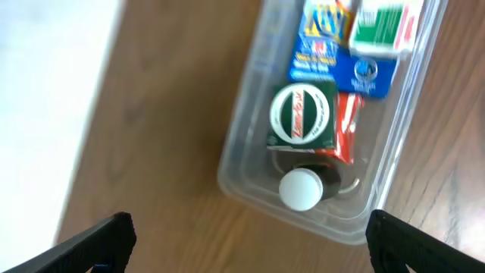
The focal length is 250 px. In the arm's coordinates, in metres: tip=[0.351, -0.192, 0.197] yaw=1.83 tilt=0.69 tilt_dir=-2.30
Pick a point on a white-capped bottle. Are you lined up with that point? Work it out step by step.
White-capped bottle: at (301, 189)
Going straight down, the gripper lands at: (295, 196)
Offset right in the picture ≈ 0.004 m
Offset up in the picture ≈ 0.005 m
Picture right, in the arm's axes = (cos(yaw), sin(yaw)) = (cos(1.83), sin(1.83)) = (-0.256, 0.967)
Picture up, in the arm's axes = (-sin(yaw), cos(yaw)) = (-0.967, -0.256)
Move = offset right × picture right + offset up × picture up = 0.004 × (-0.256, 0.967) + 0.005 × (-0.967, -0.256) = (-0.006, 0.003) m
New position = tip + move = (0.351, -0.192) + (-0.006, 0.003) = (0.345, -0.189) m
Distance to move = √((-0.006)² + 0.003²) = 0.007 m
Lined up (within 0.02 m)? 0.007 < 0.02, so yes
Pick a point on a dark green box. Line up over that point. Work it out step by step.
Dark green box: at (304, 114)
Going straight down, the gripper lands at: (295, 196)
Offset right in the picture ≈ -0.001 m
Offset up in the picture ≈ 0.070 m
Picture right, in the arm's axes = (cos(yaw), sin(yaw)) = (cos(1.83), sin(1.83)) = (-0.256, 0.967)
Picture up, in the arm's axes = (-sin(yaw), cos(yaw)) = (-0.967, -0.256)
Move = offset right × picture right + offset up × picture up = -0.001 × (-0.256, 0.967) + 0.070 × (-0.967, -0.256) = (-0.067, -0.019) m
New position = tip + move = (0.351, -0.192) + (-0.067, -0.019) = (0.284, -0.211) m
Distance to move = √((-0.067)² + (-0.019)²) = 0.070 m
Lined up to begin with (within 0.02 m)? 0.070 ≥ 0.02, so no
